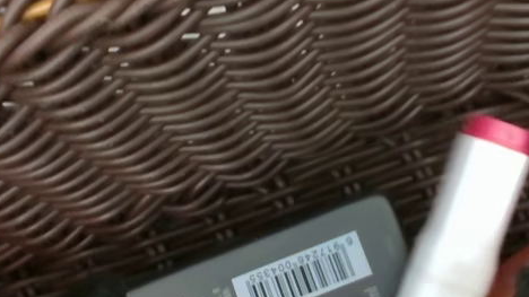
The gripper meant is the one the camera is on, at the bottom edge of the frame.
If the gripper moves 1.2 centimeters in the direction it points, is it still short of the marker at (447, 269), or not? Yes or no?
yes
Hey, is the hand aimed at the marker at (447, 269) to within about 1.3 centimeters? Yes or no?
no
